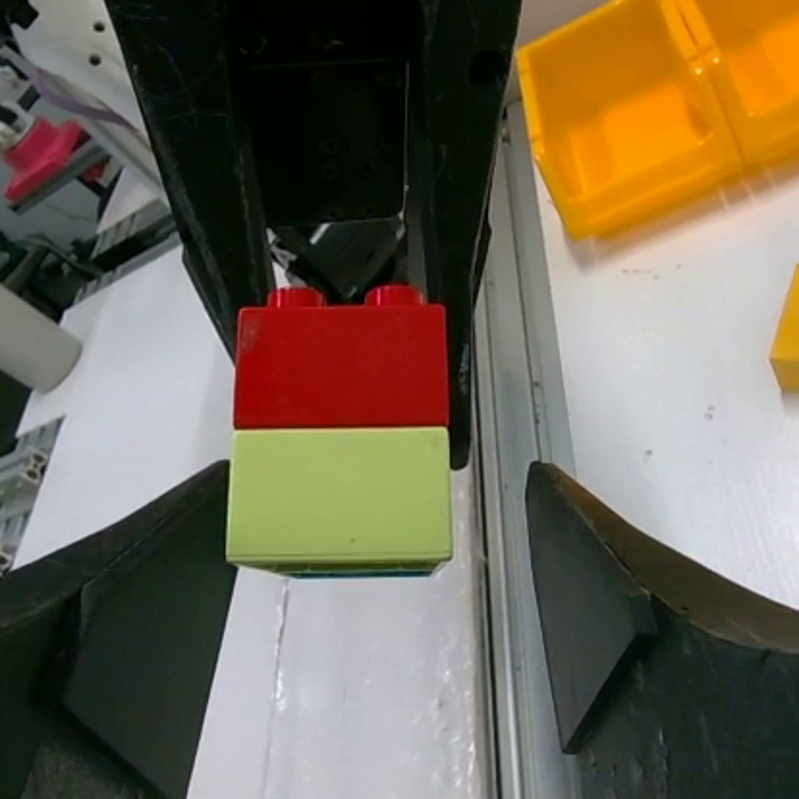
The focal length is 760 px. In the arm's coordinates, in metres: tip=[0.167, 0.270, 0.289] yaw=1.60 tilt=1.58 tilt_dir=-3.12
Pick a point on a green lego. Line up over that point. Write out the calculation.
Green lego: pixel (325, 500)
Spot straight below the gripper: (714, 781)
Error right in the image: about 0.012 m (measured in the arm's xy plane; from this camera angle, the point appears left of the landing spot)
Error up in the image: about -0.027 m (measured in the arm's xy plane; from this camera angle, the point appears above the landing spot)
Image right, in the arm's axes = (cos(yaw), sin(yaw)) = (cos(1.60), sin(1.60)) = (-0.029, 1.000)
Image up, in the arm's axes = (-sin(yaw), cos(yaw)) = (-1.000, -0.029)
Move = error right * image right + error up * image up = 0.012 * (-0.029, 1.000) + (-0.027) * (-1.000, -0.029) = (0.027, 0.013) m
New position = tip + move = (0.167, 0.270) + (0.027, 0.013) = (0.194, 0.283) m
Distance to move = sqrt(0.027^2 + 0.013^2) = 0.030 m
Already lined up (within 0.02 m)? 0.030 >= 0.02, so no
